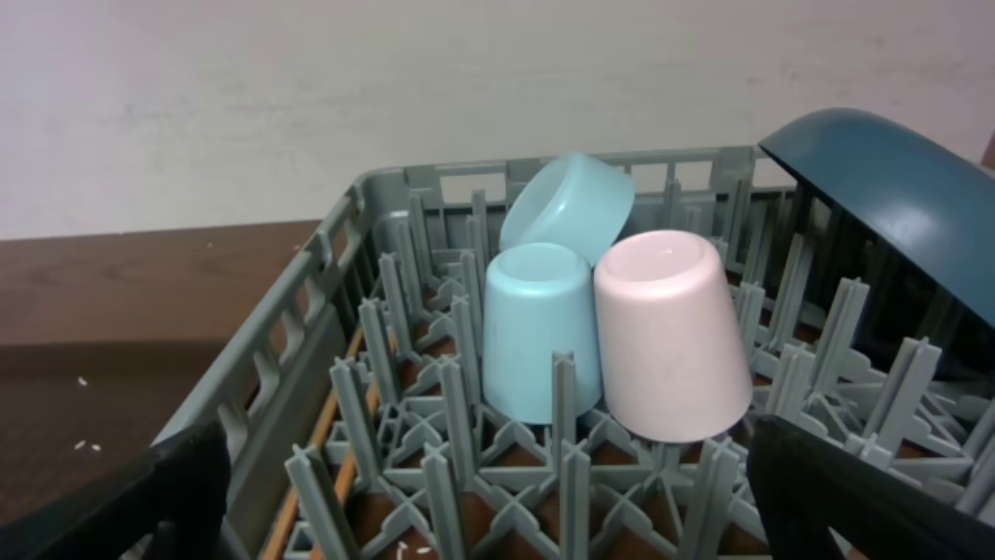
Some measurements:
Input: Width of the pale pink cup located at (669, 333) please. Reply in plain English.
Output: 6.2cm
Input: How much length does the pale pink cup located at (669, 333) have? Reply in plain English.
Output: Best guess, 10.0cm.
